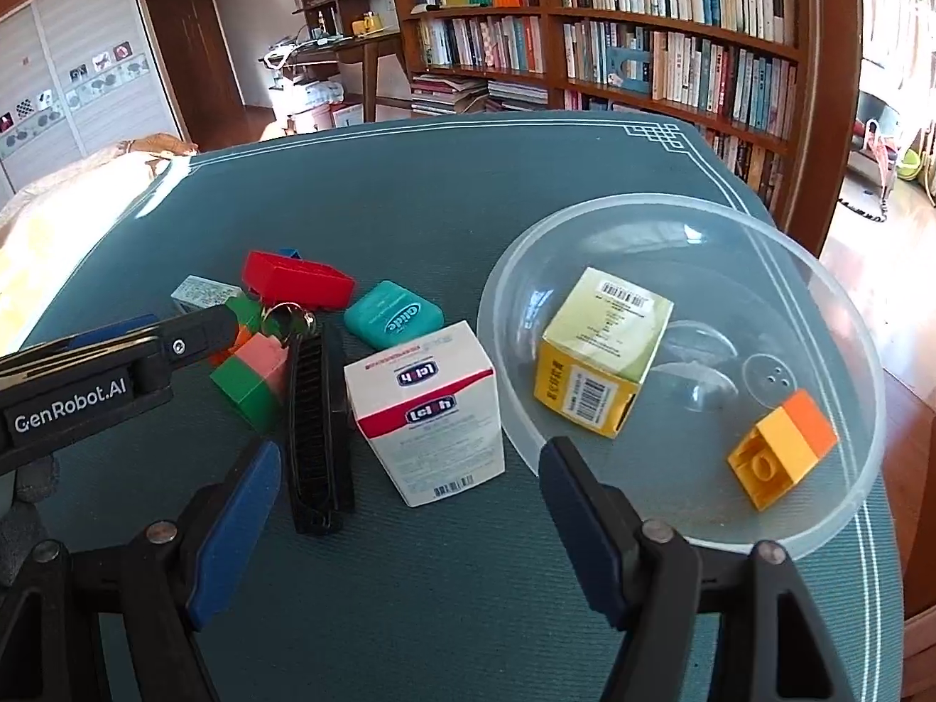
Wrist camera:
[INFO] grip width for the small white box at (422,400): 4.4 cm
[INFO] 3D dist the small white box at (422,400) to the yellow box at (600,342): 7.6 cm
